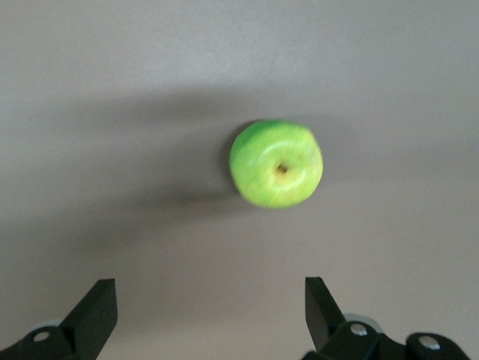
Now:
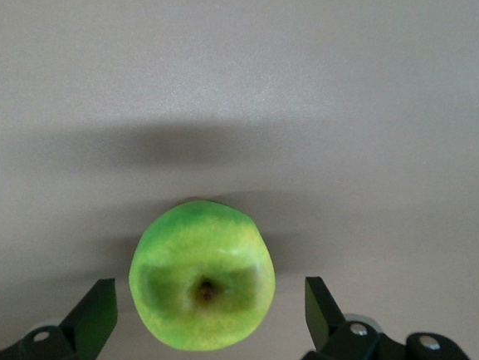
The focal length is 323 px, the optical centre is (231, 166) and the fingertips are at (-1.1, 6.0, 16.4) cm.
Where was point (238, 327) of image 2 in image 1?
[303, 189]
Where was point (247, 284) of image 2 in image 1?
[308, 163]
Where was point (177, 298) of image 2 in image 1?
[266, 172]
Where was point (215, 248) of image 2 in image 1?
[289, 141]
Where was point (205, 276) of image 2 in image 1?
[283, 158]
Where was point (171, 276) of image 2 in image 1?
[263, 158]
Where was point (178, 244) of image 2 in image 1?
[266, 139]
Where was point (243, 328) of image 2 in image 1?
[305, 191]
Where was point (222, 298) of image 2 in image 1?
[293, 172]
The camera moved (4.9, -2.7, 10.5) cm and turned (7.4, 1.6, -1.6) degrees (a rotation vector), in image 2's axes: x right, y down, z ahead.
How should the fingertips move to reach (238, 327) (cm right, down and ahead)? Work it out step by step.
In image 1: (303, 189)
Lens distortion: small
Corrected for the turn = (303, 189) rotated by (-7.4, -1.6, 1.6) degrees = (294, 233)
Parallax in y = 233 - 327 = -94 px
Pixels from centre = 233 - 166 = 67 px
Depth = (focal length × move down - pixels from centre × move ahead) / parallax = (323 × (-2.7) - 67 × 10.5) / (-94) = (-872.1 - 703.5) / (-94) = -1575.6 / (-94) = 16.8 cm
Right of the camera = (x - centre x) × depth / focal length = (238 - 231) × 16.8 / 323 = 0.4 cm
Down from the camera = (y - centre y) × depth / focal length = (327 - 166) × 16.8 / 323 = 8.4 cm
Offset = (right, down, depth) - fingertips = (0.4, 8.4, 16.8) - (-1.1, 6.0, 16.4) = (1.5, 2.4, 0.4) cm
Would the fingertips close on that exact spot? no
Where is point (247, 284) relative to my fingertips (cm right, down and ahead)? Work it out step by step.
In image 1: (308, 163)
Lens distortion: small
Corrected for the turn = (308, 163) rotated by (-7.4, -1.6, 1.6) degrees = (299, 207)
Parallax in y = 207 - 284 = -77 px
Pixels from centre = 207 - 166 = 41 px
Depth = (focal length × move down - pixels from centre × move ahead) / parallax = (323 × (-2.7) - 41 × 10.5) / (-77) = (-872.1 - 430.5) / (-77) = -1302.6 / (-77) = 16.9 cm
Right of the camera = (x - centre x) × depth / focal length = (247 - 231) × 16.9 / 323 = 0.8 cm
Down from the camera = (y - centre y) × depth / focal length = (284 - 166) × 16.9 / 323 = 6.2 cm
Offset = (right, down, depth) - fingertips = (0.8, 6.2, 16.9) - (-1.1, 6.0, 16.4) = (1.9, 0.2, 0.5) cm
Would the fingertips close on that exact spot? yes
